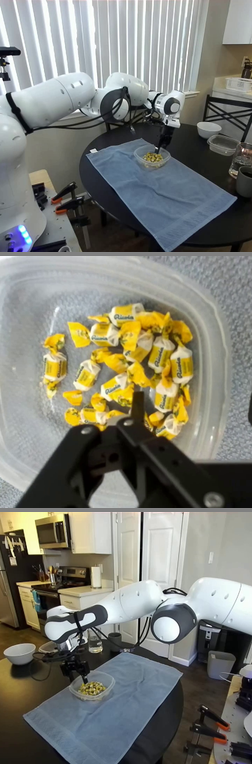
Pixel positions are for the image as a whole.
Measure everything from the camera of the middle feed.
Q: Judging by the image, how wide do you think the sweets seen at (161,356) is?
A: 0.014 m.
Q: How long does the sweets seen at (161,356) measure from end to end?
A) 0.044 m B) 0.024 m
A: B
